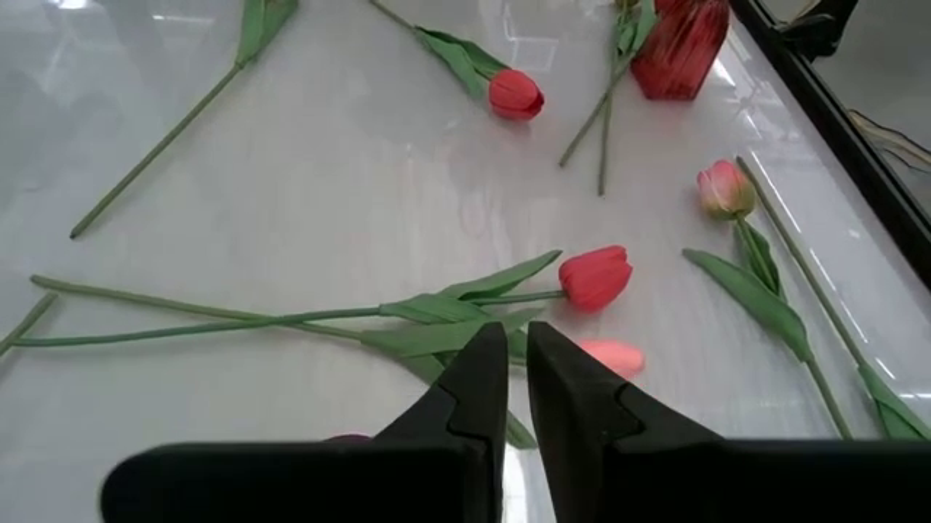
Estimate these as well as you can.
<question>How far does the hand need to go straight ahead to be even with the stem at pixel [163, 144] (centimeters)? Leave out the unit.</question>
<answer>24.7</answer>
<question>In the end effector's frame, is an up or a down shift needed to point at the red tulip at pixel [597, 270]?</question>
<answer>down</answer>
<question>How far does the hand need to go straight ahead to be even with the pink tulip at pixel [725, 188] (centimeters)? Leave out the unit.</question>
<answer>24.7</answer>
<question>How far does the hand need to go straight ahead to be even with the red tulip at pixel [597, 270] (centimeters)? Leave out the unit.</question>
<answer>16.7</answer>
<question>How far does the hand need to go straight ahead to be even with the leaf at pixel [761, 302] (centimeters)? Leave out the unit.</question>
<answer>18.8</answer>
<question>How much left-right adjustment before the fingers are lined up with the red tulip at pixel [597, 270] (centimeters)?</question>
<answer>6.3 to the right</answer>
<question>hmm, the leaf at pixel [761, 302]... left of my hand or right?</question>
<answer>right</answer>
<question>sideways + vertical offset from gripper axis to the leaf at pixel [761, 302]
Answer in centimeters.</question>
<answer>18.1 to the right and 7.8 down</answer>
